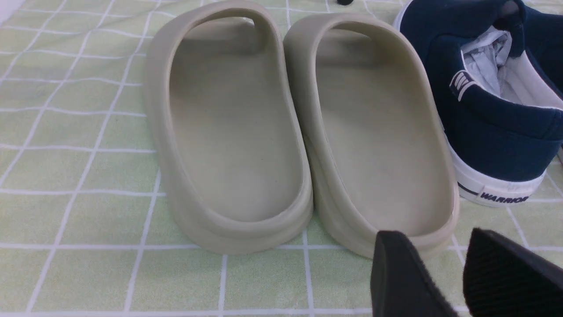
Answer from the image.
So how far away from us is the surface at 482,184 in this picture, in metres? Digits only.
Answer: 0.287
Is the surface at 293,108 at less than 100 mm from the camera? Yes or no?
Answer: No.
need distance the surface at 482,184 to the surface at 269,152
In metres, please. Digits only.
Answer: 0.156
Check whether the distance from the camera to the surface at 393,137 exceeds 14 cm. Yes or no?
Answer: Yes.
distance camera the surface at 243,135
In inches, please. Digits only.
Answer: 10.6
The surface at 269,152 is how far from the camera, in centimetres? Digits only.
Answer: 25.8
